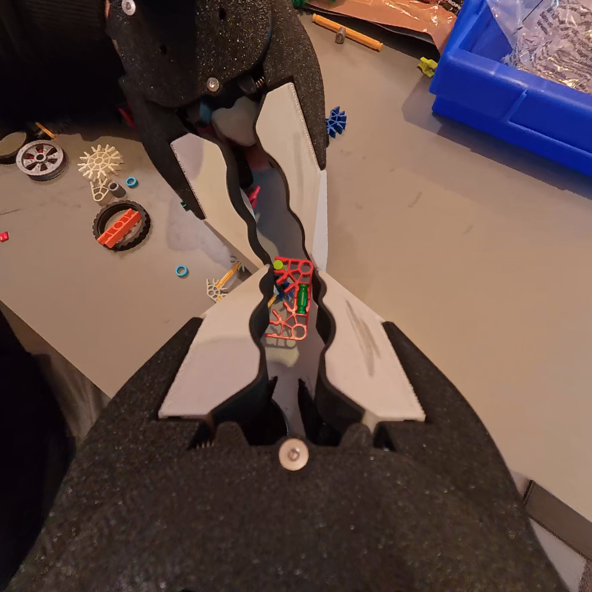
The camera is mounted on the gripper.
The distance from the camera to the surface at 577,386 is 16.6 centimeters.
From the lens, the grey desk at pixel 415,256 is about 19.7 centimeters away.
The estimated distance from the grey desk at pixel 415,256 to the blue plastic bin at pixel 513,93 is 13.0 centimeters.
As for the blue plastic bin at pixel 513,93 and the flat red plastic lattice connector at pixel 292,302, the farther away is the blue plastic bin.
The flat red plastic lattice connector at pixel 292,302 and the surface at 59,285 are 19.5 centimeters apart.
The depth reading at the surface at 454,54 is 18.2 centimeters.
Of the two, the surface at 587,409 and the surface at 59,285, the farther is the surface at 59,285.
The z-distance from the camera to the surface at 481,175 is 21.4 centimeters.
